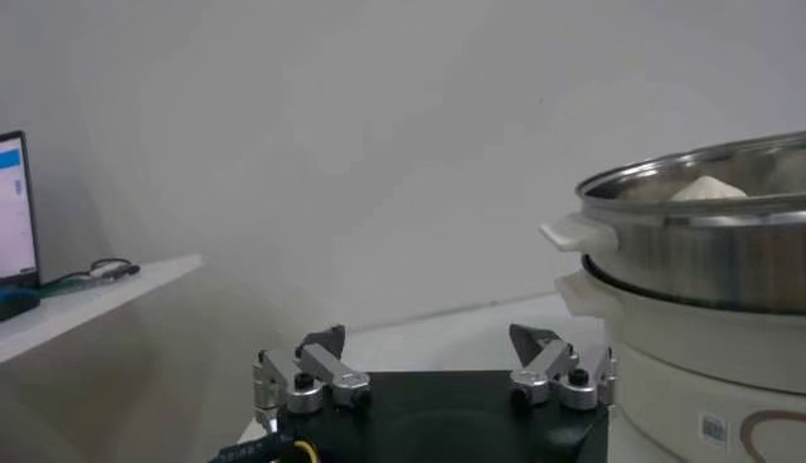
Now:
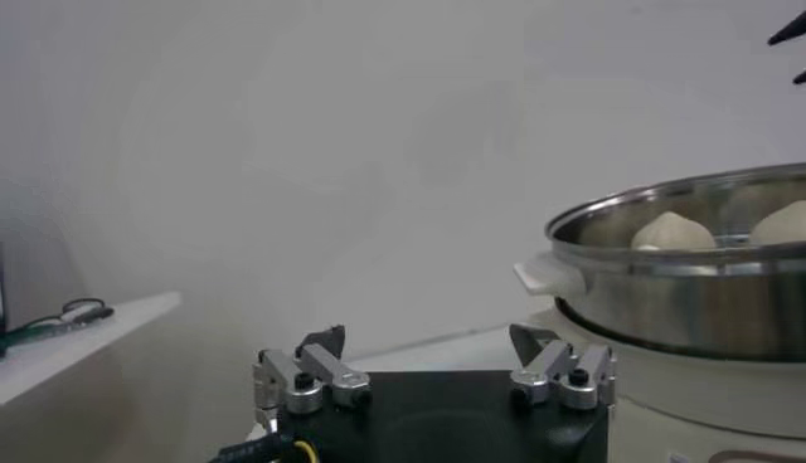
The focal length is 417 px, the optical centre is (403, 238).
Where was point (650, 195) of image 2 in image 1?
[688, 161]
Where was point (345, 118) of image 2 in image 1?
[369, 83]
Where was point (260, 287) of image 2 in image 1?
[281, 253]
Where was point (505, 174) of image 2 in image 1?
[531, 143]
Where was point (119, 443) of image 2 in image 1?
[144, 400]
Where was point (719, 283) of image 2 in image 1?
[763, 234]
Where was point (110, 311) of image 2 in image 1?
[137, 268]
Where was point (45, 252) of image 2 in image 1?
[76, 213]
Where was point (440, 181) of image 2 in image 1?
[464, 150]
